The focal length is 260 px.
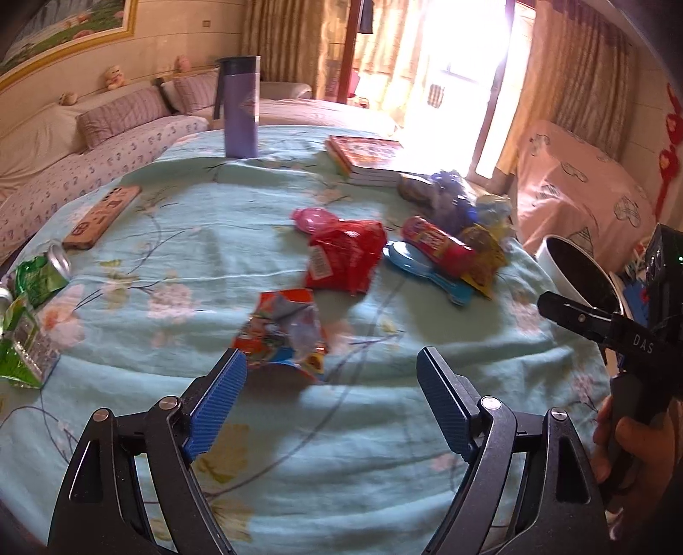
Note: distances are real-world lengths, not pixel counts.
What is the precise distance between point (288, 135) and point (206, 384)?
60.3cm

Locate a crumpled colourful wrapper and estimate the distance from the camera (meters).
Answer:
(281, 333), 0.156 meters

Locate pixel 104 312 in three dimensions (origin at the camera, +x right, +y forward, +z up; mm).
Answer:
(-206, 176, -29)

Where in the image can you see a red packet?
(345, 255)

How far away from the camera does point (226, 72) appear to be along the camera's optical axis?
0.293 meters

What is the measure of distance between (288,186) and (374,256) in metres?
0.205

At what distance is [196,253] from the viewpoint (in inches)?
9.56

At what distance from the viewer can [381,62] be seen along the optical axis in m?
2.610

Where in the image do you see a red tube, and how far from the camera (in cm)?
(435, 243), 24.5 cm

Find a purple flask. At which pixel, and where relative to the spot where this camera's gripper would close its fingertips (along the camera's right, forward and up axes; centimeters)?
(240,111), offset (-14.3, 21.8, 31.0)

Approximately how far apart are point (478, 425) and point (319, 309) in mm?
157

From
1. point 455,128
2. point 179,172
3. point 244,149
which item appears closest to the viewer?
point 179,172

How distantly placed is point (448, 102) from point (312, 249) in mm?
3618

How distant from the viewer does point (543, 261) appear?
0.295 metres

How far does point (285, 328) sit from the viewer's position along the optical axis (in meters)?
0.158

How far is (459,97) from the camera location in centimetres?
246.2

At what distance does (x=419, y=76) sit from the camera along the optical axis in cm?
251.2

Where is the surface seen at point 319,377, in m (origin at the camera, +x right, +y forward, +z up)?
(-0.006, 0.169, -0.065)

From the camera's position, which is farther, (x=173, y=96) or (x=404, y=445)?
(x=173, y=96)

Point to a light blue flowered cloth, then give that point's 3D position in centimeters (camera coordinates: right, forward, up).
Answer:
[213,238], at (-12.3, 26.1, 4.5)

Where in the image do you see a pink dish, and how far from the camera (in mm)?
(316,217), 281 mm

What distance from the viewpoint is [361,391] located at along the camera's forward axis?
164 mm
